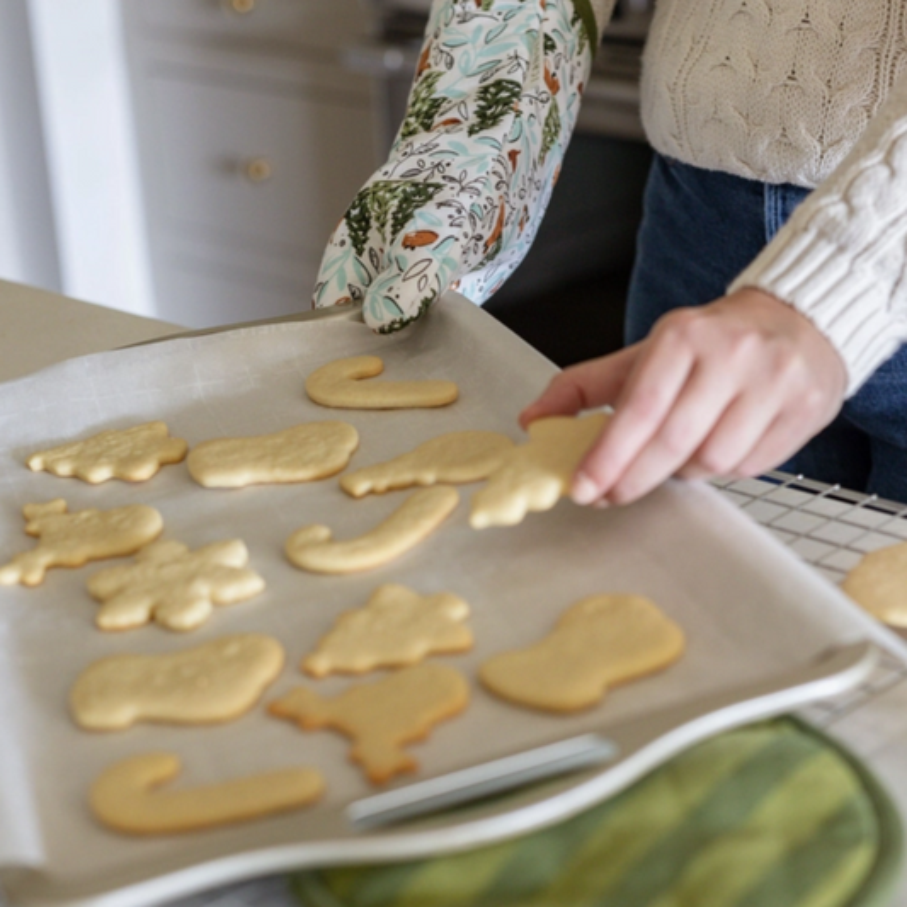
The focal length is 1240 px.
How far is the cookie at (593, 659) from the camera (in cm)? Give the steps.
Edges: (501, 697), (661, 610)
Real size ≈ 7.7 cm
Apparent size = sqrt((661 - 501)^2 + (697 - 610)^2) = 182 px
Distance from the camera = focal length * real size / apparent size = 1240 * 7.7 / 182 = 52.5 cm
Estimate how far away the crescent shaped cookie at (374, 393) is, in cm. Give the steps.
Edges: (305, 385), (456, 385)
Real size ≈ 9.7 cm
Apparent size = 456 - 305 = 151 px
Distance from the camera = focal length * real size / apparent size = 1240 * 9.7 / 151 = 79.7 cm
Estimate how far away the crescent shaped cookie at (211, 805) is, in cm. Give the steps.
Edges: (89, 794), (321, 794)
Real size ≈ 8.7 cm
Apparent size = 321 - 89 = 232 px
Distance from the camera = focal length * real size / apparent size = 1240 * 8.7 / 232 = 46.5 cm
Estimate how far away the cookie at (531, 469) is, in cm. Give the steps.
Edges: (470, 524), (608, 414)
Real size ≈ 8.7 cm
Apparent size = sqrt((608 - 470)^2 + (524 - 414)^2) = 176 px
Distance from the camera = focal length * real size / apparent size = 1240 * 8.7 / 176 = 61.3 cm
